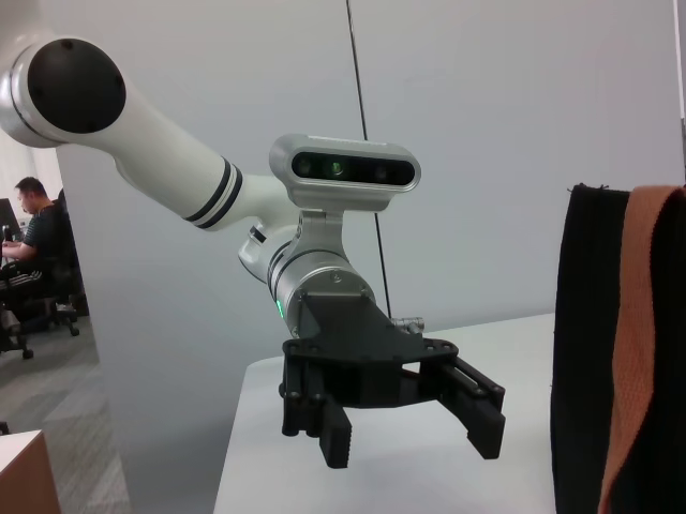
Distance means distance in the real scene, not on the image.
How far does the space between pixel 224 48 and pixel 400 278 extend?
354 mm

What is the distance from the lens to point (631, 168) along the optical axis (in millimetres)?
831

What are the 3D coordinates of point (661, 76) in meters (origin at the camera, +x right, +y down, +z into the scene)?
(0.386, -0.226, 0.812)

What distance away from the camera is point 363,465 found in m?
0.508

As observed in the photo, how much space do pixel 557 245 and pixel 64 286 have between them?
158.02 inches

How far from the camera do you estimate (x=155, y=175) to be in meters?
0.471

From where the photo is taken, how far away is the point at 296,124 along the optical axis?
31.26 inches

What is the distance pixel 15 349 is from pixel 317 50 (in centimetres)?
393.4

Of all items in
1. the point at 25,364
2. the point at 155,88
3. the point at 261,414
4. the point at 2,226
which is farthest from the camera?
the point at 2,226

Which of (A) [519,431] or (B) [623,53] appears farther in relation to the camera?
(B) [623,53]

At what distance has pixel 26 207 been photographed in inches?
170.41

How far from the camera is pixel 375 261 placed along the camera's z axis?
0.828m

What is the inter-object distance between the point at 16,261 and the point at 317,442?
4.180 metres

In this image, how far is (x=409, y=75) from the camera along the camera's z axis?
0.791 m

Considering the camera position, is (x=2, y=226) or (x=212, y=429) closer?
(x=212, y=429)

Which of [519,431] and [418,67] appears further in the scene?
[418,67]

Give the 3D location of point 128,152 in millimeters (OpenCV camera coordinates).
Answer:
(-154, -74, 454)

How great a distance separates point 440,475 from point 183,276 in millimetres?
464

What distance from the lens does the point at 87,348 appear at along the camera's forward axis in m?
3.878

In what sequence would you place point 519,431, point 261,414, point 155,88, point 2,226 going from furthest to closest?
point 2,226, point 155,88, point 261,414, point 519,431

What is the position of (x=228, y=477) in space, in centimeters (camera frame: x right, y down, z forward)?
(-9.7, 17.4, 52.0)

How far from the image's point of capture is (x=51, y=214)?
4.182 m

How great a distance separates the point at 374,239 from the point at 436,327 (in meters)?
0.144
